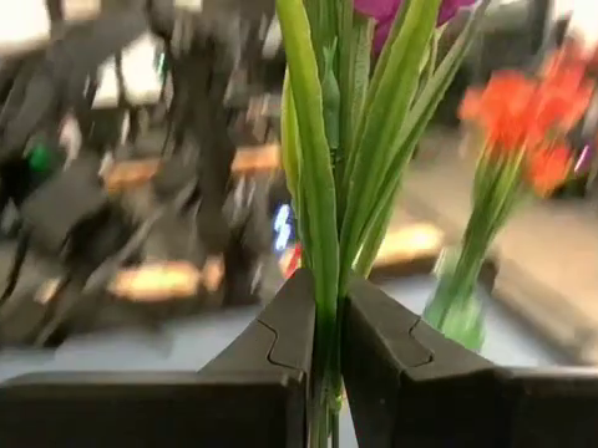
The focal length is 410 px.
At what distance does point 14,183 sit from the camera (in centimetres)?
29.7

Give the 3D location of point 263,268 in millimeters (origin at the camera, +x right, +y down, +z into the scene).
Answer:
(-55, 67, 622)

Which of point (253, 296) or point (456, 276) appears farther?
point (253, 296)

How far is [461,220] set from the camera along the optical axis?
3021 millimetres

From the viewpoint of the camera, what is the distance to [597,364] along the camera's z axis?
1.485 ft

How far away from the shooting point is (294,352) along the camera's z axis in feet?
0.207

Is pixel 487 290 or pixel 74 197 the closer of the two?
pixel 74 197

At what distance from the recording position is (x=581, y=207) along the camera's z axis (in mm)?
3104

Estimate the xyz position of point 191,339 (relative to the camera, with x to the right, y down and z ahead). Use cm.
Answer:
(-15.1, 16.1, 56.4)

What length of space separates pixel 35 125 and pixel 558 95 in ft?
1.393

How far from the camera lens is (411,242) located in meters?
0.772

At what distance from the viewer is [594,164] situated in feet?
10.329

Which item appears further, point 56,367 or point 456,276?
point 56,367

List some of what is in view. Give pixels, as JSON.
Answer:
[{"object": "blossoms", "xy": [395, 9]}]

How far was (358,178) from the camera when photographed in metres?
0.100

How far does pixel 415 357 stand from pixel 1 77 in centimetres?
34.2

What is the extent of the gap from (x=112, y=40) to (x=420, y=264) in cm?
55.3

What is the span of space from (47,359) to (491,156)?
599 mm
